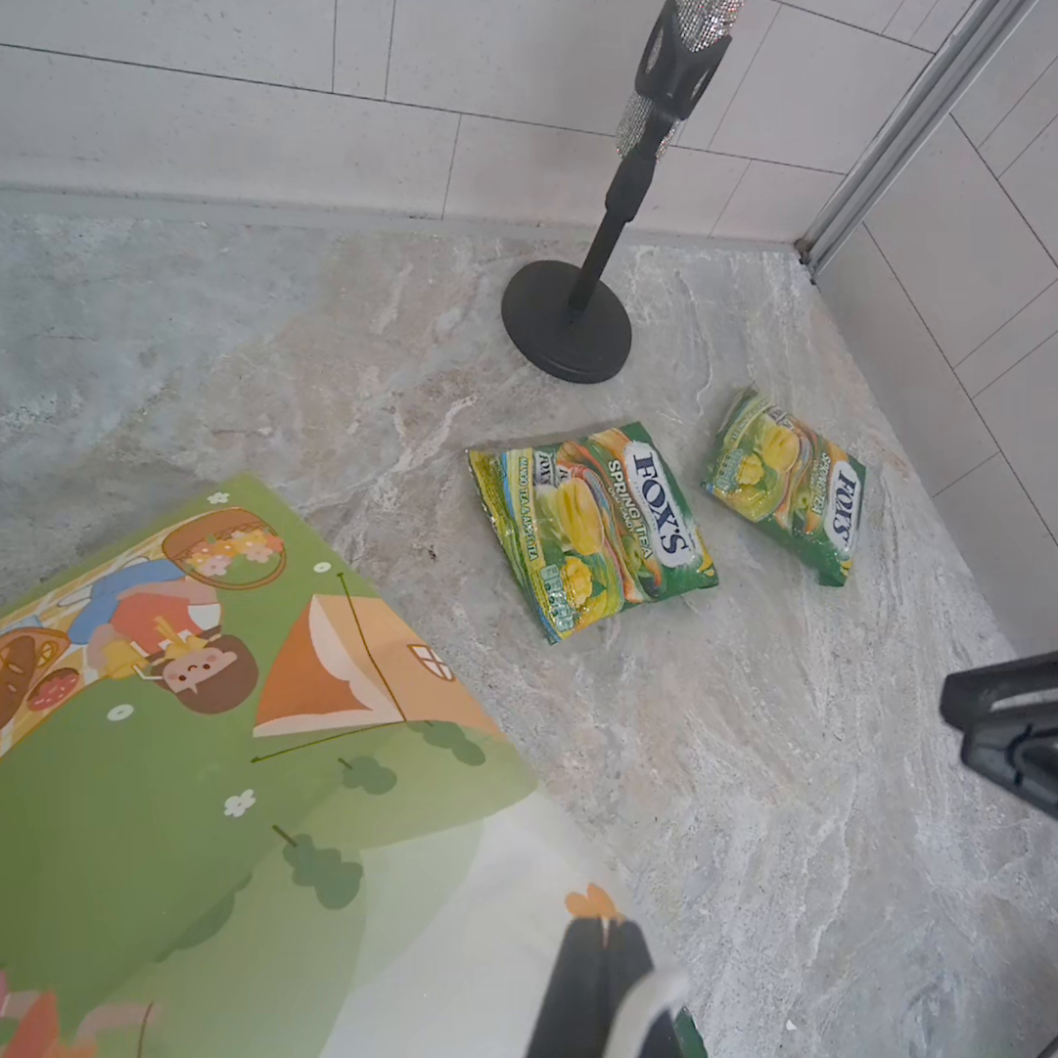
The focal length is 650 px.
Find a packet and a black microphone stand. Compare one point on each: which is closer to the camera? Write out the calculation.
Packet: pixel (589, 514), depth ~ 45.3 cm
Black microphone stand: pixel (563, 313), depth ~ 53.9 cm
Comparison: 45.3 < 53.9
Answer: packet
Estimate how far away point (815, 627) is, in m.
0.520
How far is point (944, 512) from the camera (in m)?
0.726
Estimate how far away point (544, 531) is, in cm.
43.7
